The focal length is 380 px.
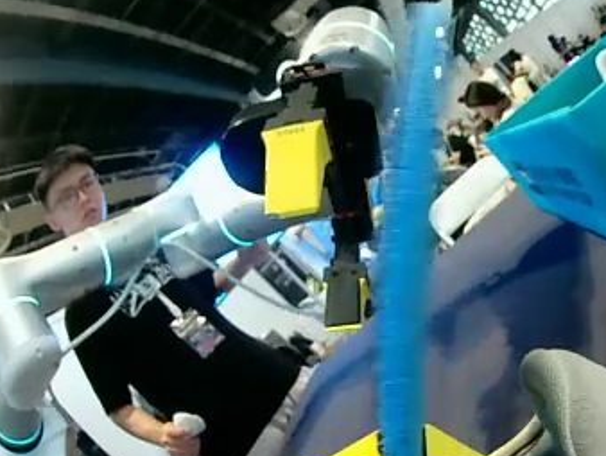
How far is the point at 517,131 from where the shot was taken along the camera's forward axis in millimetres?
318

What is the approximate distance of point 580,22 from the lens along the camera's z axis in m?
4.903

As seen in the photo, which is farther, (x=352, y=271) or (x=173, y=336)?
(x=173, y=336)

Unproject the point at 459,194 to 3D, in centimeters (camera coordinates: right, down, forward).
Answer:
(63.5, -14.9, 145.6)

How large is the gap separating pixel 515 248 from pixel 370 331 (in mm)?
412

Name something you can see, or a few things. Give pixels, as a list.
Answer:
- insole (404, 280)

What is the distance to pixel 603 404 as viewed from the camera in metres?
0.059

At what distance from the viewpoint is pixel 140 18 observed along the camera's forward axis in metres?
4.499

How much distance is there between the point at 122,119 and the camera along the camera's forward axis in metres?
5.524

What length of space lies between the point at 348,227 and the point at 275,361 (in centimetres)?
80.9

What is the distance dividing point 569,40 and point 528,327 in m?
7.638

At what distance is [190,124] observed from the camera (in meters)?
6.770

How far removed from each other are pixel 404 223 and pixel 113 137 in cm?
666.6

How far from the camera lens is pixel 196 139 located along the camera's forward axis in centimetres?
686.3

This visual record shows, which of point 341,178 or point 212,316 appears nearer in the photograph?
point 341,178

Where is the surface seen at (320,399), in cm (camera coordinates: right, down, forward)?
(2.2, 33.9, 70.3)

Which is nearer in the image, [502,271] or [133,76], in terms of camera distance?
[502,271]

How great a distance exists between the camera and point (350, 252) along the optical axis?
0.285m
